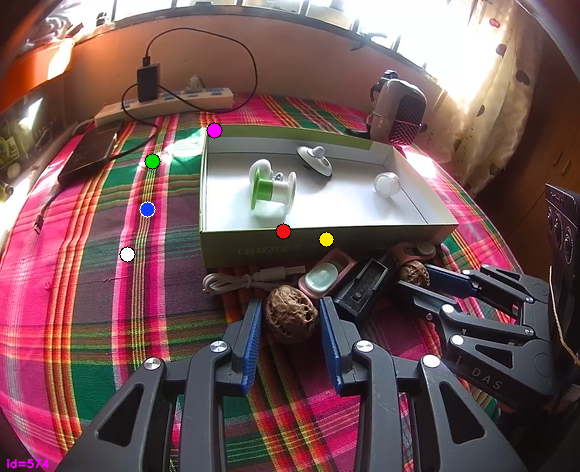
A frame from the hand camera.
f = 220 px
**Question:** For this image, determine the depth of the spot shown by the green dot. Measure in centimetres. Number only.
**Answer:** 19

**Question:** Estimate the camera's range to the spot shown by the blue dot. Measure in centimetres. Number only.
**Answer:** 16

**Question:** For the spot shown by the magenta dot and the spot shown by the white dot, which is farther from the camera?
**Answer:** spot shown by the magenta dot

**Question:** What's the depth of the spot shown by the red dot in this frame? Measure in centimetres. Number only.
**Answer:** 12

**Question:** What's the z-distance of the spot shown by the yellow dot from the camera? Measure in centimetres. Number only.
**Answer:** 14

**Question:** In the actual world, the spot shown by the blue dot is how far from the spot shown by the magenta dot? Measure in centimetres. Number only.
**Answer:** 10

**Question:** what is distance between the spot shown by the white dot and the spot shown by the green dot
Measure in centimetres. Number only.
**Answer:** 12

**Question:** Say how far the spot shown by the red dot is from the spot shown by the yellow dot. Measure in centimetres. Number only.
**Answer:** 3

